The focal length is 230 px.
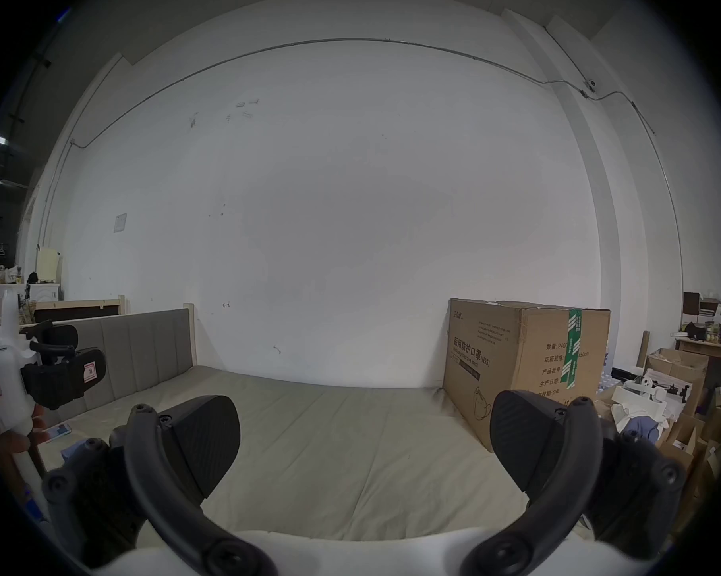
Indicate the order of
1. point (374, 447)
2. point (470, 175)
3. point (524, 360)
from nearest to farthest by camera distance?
point (524, 360) → point (374, 447) → point (470, 175)

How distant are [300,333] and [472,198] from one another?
1236 millimetres

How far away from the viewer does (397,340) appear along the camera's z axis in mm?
1165

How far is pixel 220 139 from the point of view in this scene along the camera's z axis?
1182 millimetres

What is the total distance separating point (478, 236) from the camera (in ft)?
3.781

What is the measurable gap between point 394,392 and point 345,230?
0.886 meters

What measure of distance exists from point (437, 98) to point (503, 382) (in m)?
1.727

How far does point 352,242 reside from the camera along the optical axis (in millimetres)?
1167

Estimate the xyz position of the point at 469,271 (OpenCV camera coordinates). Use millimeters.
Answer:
(604, -92, 1156)

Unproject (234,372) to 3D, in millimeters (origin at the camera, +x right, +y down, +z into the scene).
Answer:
(-749, 501, 1146)

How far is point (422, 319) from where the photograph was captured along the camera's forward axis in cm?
116.3

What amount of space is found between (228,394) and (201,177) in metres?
1.377

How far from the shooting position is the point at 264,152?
1176mm

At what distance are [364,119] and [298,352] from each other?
145.7 cm

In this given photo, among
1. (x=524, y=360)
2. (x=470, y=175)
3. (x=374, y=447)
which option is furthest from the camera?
(x=470, y=175)

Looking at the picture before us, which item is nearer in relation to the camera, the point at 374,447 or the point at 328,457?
the point at 328,457

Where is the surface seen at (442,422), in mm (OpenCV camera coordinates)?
(332, 546, 776)

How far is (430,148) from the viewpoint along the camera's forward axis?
1.155m

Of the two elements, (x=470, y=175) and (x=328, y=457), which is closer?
(x=328, y=457)

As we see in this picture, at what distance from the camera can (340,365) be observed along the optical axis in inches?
45.95

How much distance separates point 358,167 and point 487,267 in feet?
3.028

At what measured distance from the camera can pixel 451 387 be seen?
101.2 centimetres
